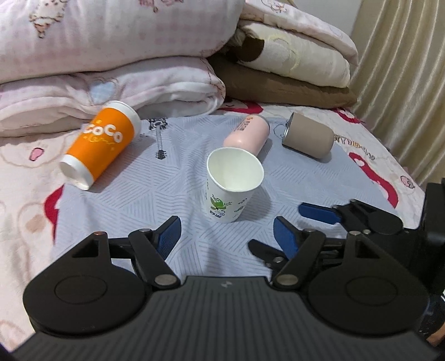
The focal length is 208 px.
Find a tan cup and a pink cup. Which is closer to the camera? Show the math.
Tan cup: at (308, 136), depth ≈ 38.9 cm
Pink cup: at (248, 133), depth ≈ 33.6 cm
Depths: 33.6 < 38.9
Closer: pink cup
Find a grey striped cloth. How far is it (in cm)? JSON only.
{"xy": [138, 200], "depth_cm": 26.4}
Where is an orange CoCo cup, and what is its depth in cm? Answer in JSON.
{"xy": [101, 145], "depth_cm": 24.8}
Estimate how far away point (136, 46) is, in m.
0.30
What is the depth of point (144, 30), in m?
0.28
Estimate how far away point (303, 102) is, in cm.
66.2
